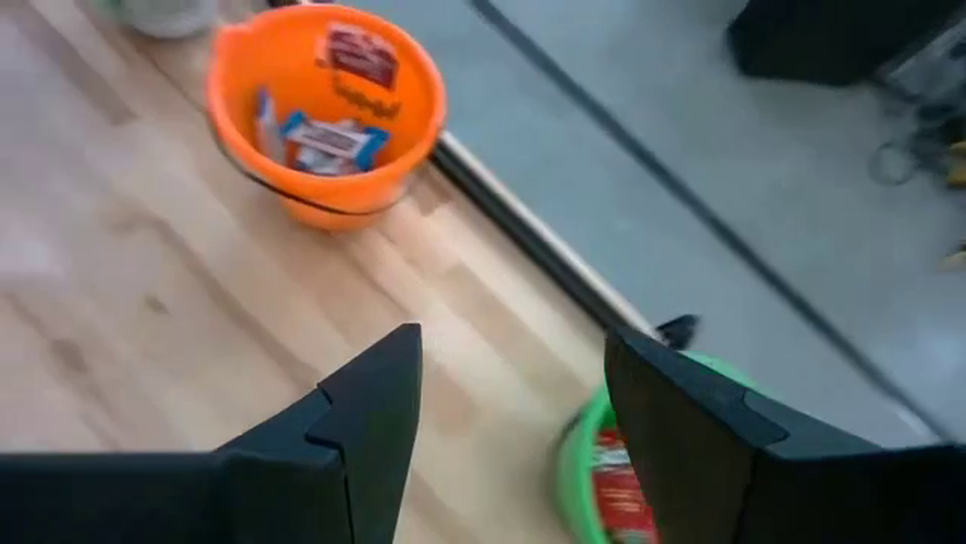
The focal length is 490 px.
what's the forward distance to the orange bucket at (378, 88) from the fingertips along the gripper's pointing direction
Reply in plain English. Estimated 37.8 cm.
Say the move that gets the fingers lined up with the orange bucket. Reply in plain English. 10.4 cm left and 5.2 cm up, roughly.
